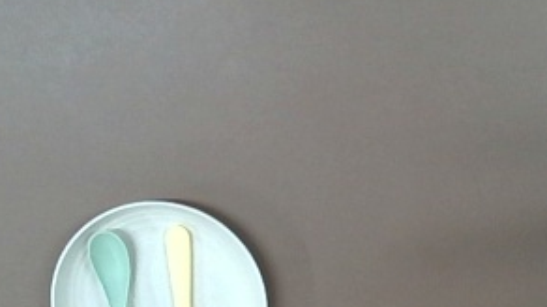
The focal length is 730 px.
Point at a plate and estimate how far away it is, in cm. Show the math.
Location: (160, 306)
Endpoints: (51, 304), (266, 304)
Span in pixels = 266 - 51 = 215 px
Actual span ≈ 20.0 cm
Depth = focal length × actual span / span in pixels = 730 × 20.0 / 215 = 67.9 cm
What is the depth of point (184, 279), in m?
0.673
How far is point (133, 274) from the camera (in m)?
0.677
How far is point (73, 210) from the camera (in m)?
0.667
